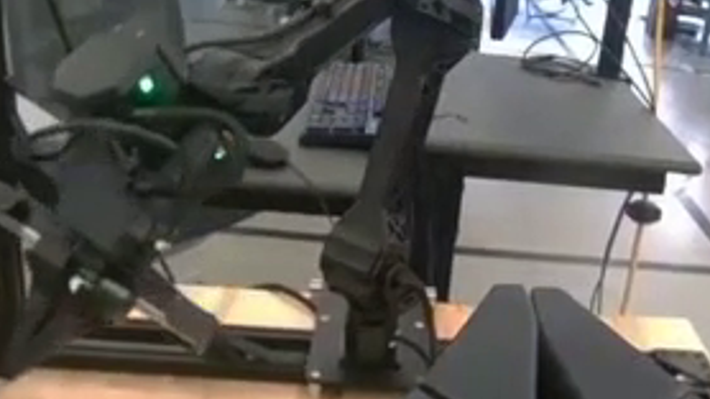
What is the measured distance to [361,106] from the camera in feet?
4.585

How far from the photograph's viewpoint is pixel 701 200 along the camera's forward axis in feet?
12.190

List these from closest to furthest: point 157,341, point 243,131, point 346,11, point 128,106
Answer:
point 128,106 → point 243,131 → point 346,11 → point 157,341

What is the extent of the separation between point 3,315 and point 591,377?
0.846 meters

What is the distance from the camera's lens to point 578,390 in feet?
0.246

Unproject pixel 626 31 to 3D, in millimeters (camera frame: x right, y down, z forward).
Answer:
(505, -310, 1475)

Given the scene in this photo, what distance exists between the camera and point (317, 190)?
3.822 ft

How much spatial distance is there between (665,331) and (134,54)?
712 mm

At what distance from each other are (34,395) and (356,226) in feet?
1.108

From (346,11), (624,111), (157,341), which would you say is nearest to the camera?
(346,11)

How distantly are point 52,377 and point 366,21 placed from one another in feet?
1.518

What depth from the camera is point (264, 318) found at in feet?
3.144

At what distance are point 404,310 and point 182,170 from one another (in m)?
0.351

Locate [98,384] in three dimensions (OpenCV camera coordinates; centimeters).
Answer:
(-24.4, 17.8, 84.0)

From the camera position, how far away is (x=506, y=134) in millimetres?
1195

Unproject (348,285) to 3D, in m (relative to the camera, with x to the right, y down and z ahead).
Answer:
(-0.003, 0.084, 0.825)

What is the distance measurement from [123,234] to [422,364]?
15.62 inches

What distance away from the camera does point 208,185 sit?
596 mm

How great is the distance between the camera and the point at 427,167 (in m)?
1.163

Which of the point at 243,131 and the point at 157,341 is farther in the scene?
the point at 157,341

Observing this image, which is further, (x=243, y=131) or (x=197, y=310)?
(x=197, y=310)

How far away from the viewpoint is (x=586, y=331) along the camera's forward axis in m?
0.087

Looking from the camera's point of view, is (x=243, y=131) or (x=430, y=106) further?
(x=430, y=106)
